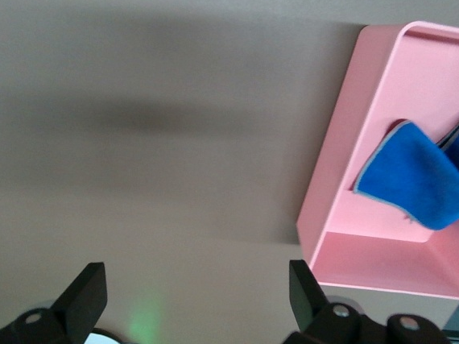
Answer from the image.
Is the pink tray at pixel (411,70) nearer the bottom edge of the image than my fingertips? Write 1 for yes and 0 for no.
0
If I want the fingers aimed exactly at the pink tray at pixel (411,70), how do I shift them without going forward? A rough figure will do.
25 centimetres to the right; 13 centimetres up
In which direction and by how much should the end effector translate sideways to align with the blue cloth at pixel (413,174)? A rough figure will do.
28 centimetres to the right
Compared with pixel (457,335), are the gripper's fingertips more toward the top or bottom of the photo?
top
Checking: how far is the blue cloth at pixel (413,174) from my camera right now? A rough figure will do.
42 centimetres
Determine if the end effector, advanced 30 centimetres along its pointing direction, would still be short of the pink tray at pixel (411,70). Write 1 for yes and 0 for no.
0
